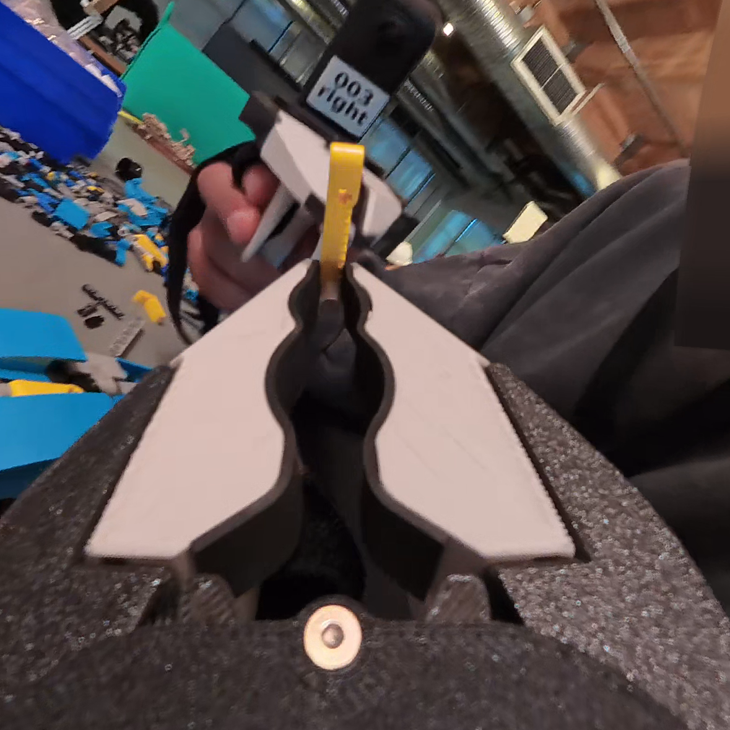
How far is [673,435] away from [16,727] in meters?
0.308

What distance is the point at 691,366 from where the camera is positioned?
0.283m

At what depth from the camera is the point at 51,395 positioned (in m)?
0.146

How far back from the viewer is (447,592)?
63 mm

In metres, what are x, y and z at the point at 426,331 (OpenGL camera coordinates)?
(0.012, 0.008, -0.104)

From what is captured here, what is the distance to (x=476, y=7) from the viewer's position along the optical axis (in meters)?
3.399

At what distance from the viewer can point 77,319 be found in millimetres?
298

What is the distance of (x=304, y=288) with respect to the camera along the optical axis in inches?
4.63

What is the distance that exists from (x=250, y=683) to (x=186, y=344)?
36.0 cm

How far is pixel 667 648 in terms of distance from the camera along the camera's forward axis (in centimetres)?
6.0

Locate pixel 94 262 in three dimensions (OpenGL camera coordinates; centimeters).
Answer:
(-21.8, 8.6, -38.0)

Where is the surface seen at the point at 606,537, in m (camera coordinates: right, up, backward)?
(0.031, -0.021, -0.070)

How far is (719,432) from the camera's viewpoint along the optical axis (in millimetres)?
271

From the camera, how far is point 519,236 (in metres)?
4.251
